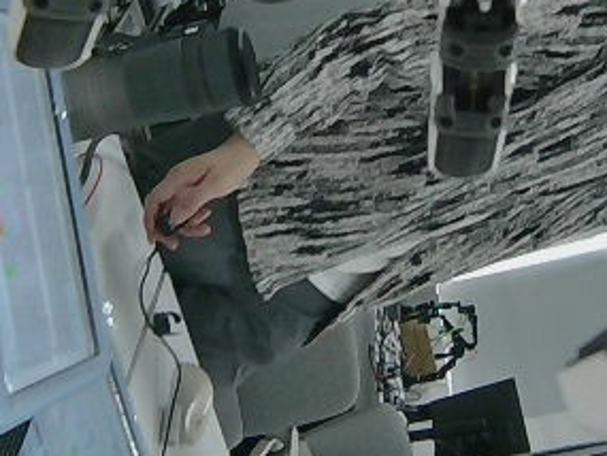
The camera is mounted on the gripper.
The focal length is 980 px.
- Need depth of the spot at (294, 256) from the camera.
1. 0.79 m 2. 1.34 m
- 2
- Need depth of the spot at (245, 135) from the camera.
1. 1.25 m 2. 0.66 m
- 1
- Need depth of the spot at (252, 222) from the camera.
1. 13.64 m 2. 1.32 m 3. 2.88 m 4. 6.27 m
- 2
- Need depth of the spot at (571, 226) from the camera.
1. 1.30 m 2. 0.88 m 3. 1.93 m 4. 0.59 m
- 1
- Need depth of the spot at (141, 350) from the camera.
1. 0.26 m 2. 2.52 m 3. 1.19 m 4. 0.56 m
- 3
